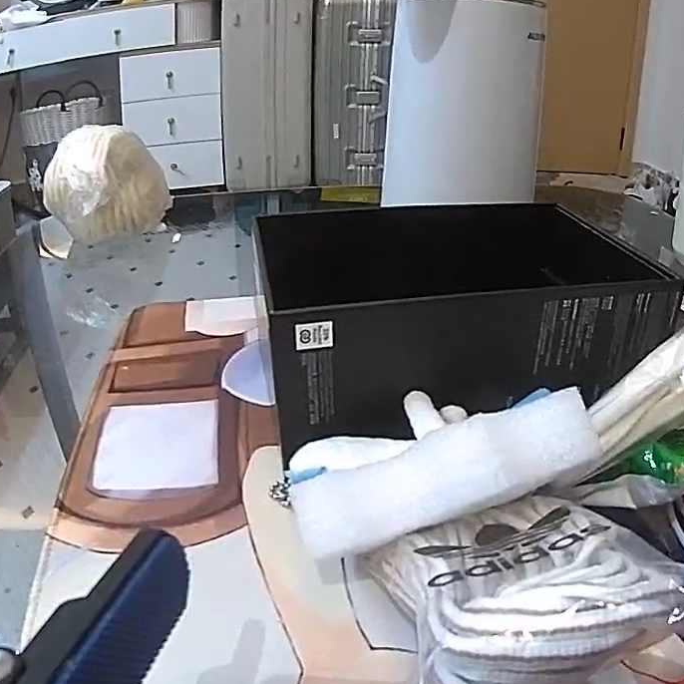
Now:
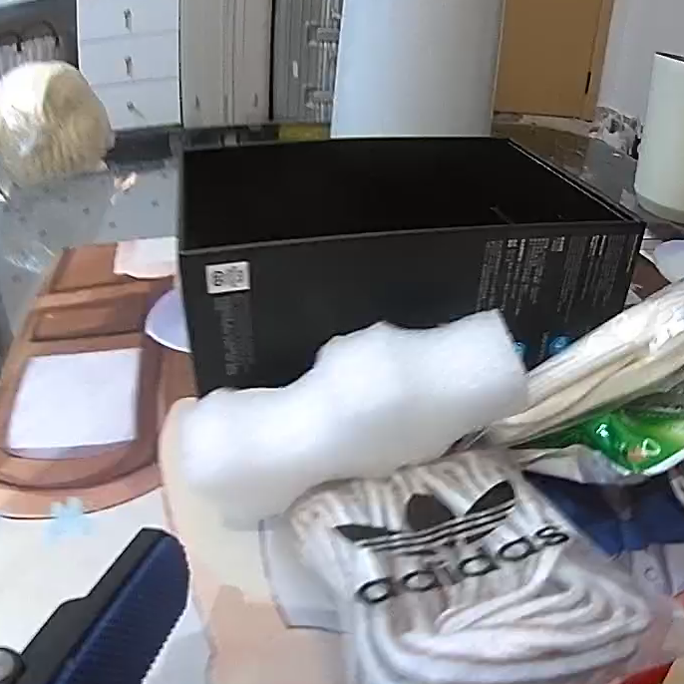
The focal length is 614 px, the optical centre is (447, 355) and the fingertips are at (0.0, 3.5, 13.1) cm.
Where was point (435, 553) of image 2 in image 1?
[497, 555]
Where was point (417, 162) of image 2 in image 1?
[477, 229]
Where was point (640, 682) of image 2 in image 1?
out of view
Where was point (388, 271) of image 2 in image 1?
[456, 330]
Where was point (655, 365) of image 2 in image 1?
out of view
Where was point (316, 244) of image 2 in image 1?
[392, 306]
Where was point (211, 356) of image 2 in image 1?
[297, 407]
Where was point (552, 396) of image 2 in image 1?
[603, 435]
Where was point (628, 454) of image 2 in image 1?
[674, 471]
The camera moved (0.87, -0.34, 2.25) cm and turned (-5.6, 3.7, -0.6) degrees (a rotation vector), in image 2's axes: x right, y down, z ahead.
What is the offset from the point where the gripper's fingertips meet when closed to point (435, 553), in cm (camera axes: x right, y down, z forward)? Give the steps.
In image 1: (497, 555)
Lens distortion: too large to triangulate
Depth ≈ 12.9 cm
Right of the camera = (x − centre x) × depth / focal length = (435 − 447) × 12.9 / 614 = -0.3 cm
Down from the camera = (y − centre y) × depth / focal length = (553 − 355) × 12.9 / 614 = 4.2 cm
From the fingertips = (right, down, depth) − fingertips = (-0.3, 4.2, 12.9) − (0.0, 3.5, 13.1) = (-0.3, 0.7, -0.2) cm
Between the fingers? yes
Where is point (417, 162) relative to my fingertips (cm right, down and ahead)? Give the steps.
In image 1: (477, 229)
Lens distortion: too large to triangulate
Depth ≈ 28.6 cm
Right of the camera ≈ -1.4 cm
Down from the camera ≈ -9.3 cm
From the fingertips = (right, down, depth) − fingertips = (-1.4, -9.3, 28.6) − (0.0, 3.5, 13.1) = (-1.4, -12.8, 15.5) cm
Between the fingers? no
